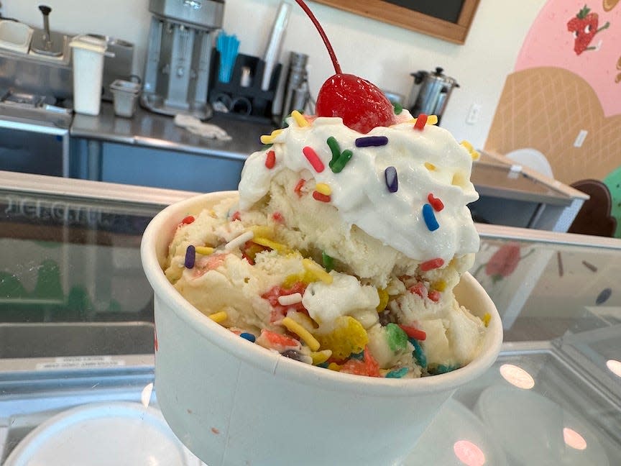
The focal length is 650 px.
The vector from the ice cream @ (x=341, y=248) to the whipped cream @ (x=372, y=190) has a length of 1.8 cm.
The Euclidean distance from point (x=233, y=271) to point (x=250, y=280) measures 0.5 cm.
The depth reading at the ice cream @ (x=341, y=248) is 17.3 cm.
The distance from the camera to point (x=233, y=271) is 17.2 cm.
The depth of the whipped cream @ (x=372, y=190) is 17.0 cm.
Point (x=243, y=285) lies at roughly 17.1 cm from the camera.
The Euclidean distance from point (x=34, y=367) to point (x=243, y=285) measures 7.3 cm.
